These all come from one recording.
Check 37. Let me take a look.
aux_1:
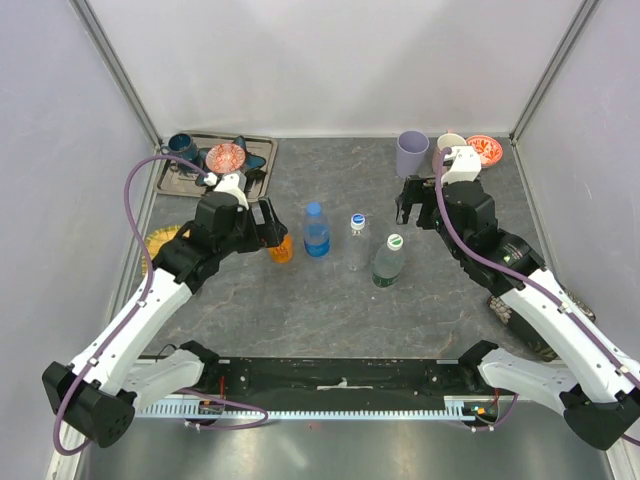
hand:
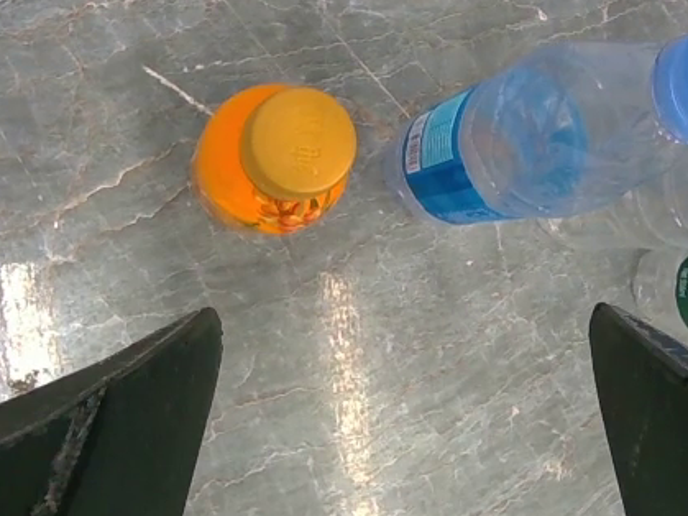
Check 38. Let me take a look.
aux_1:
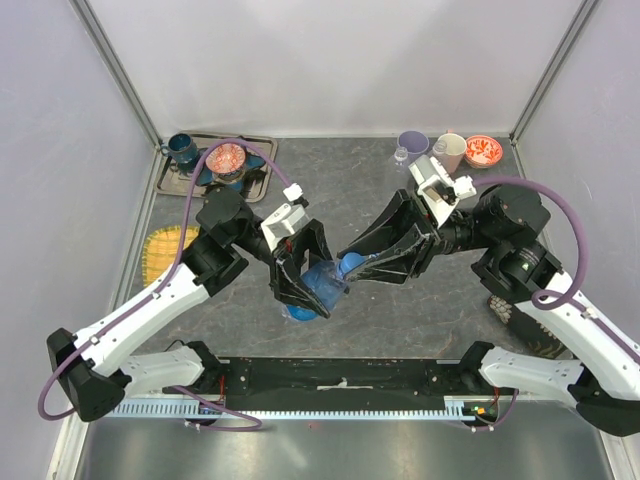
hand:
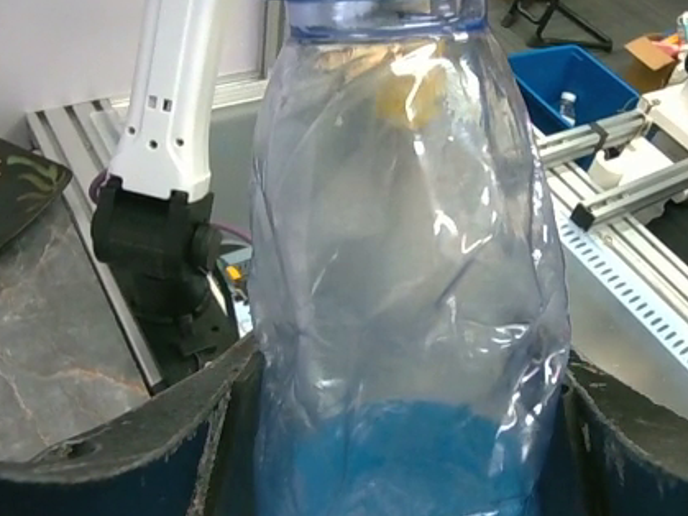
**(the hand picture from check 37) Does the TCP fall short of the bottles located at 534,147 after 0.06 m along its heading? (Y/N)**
Y.

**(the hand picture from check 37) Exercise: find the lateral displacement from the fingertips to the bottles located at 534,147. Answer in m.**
I'd say 0.045 m to the right.

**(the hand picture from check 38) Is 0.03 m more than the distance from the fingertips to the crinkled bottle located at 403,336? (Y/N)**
N.

